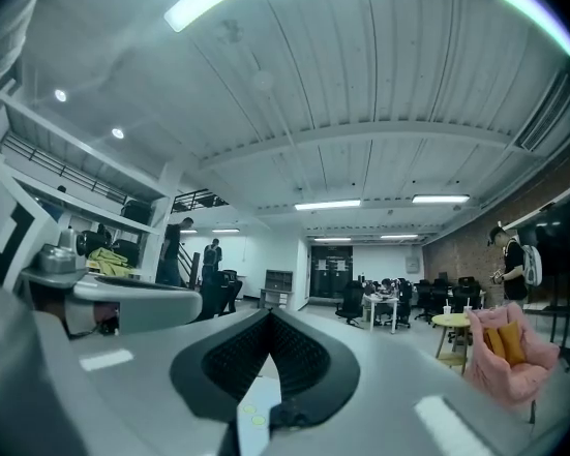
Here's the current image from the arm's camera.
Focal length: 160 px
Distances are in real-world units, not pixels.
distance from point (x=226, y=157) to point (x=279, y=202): 1.8 m
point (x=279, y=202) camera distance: 3.7 m
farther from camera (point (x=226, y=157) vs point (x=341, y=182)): point (x=341, y=182)
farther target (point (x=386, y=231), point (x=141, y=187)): point (x=386, y=231)
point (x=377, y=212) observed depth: 3.7 m
